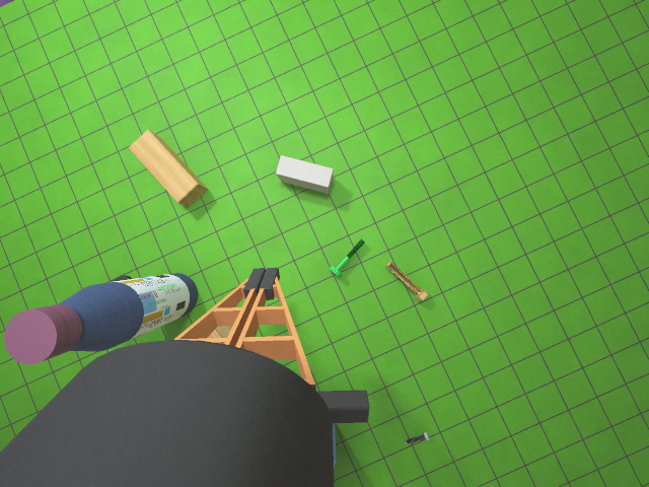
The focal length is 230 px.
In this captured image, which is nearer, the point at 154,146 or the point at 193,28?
the point at 154,146

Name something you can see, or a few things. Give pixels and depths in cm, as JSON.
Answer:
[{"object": "block", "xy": [304, 174], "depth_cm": 22.5}, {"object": "bottle", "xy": [99, 317], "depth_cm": 15.0}, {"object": "bolt", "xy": [346, 259], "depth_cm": 23.6}]

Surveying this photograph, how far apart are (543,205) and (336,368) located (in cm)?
27.6

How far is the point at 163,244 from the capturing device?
0.826 ft

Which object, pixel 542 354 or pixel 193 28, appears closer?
pixel 542 354

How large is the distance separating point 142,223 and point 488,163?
0.377 m

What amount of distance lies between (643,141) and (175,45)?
51.2cm

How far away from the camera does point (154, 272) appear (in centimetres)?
25.1

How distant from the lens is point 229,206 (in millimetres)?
251

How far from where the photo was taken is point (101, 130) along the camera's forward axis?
258 mm

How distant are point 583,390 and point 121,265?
50.0cm

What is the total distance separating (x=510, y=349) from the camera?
239 mm

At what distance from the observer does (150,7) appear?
261 mm

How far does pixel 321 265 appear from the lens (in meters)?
0.247

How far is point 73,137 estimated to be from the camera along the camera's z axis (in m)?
0.258

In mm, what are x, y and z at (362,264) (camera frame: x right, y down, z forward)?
(40, 22, 246)

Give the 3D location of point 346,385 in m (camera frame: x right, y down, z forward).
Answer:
(0.023, 0.147, 0.242)
